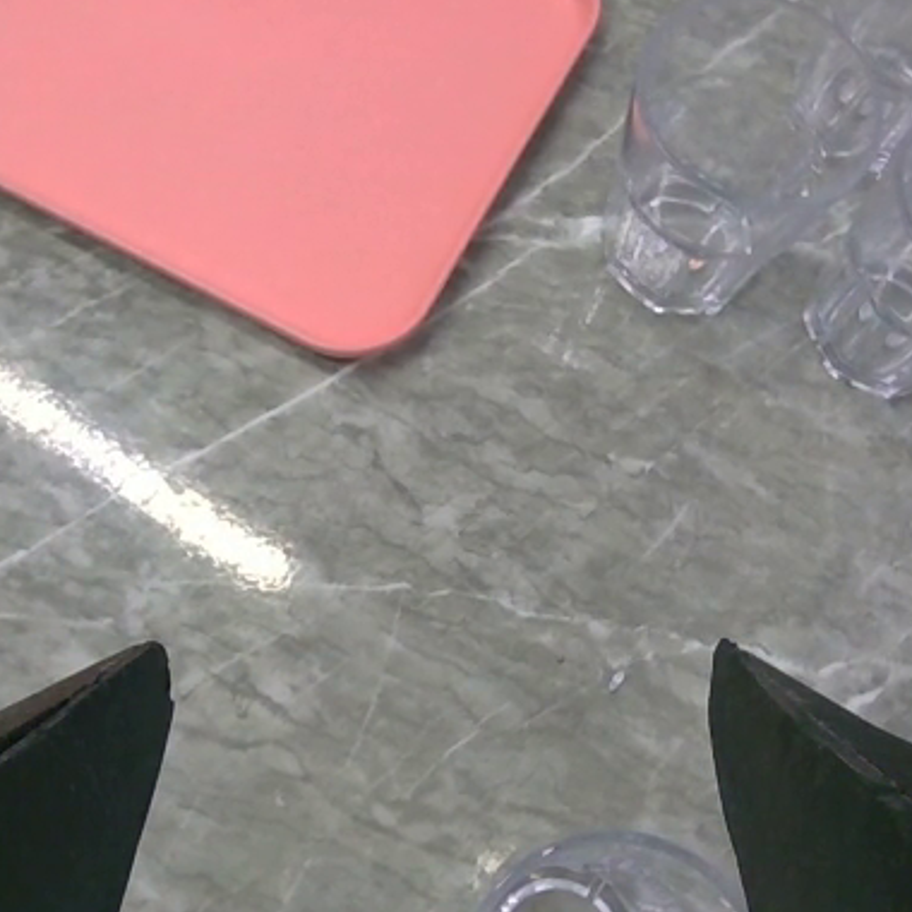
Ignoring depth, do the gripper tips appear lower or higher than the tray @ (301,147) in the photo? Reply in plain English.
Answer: The gripper tips are lower in the photo.
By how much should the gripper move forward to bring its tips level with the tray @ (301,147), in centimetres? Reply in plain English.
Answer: 29.1 centimetres or so.
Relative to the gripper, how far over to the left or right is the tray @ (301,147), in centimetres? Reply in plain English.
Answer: Something like 6.5 centimetres to the left.
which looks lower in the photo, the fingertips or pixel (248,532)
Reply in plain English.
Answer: The fingertips are lower in the photo.
